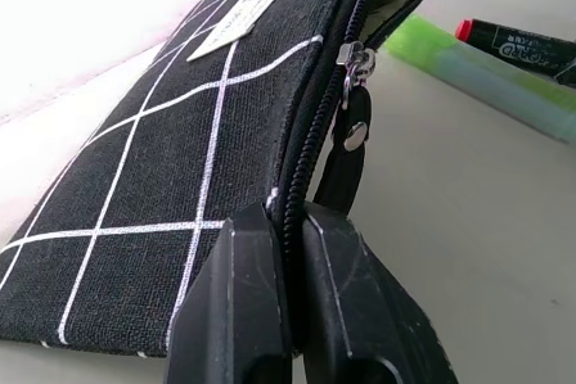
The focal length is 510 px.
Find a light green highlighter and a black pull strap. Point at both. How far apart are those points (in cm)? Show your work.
Light green highlighter: pixel (536, 100), depth ≈ 25.2 cm
Black pull strap: pixel (336, 193), depth ≈ 12.3 cm
Difference in the image plane ≈ 13.3 cm
Depth difference = 25.2 − 12.3 = 12.9 cm
Distance = √(difference in the image plane² + depth difference²) = √(13.3² + 12.9²) = 18.5 cm
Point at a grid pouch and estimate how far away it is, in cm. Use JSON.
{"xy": [219, 131], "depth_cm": 13.9}
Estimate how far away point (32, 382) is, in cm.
15.0
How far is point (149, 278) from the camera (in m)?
0.126
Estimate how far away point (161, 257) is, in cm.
12.8
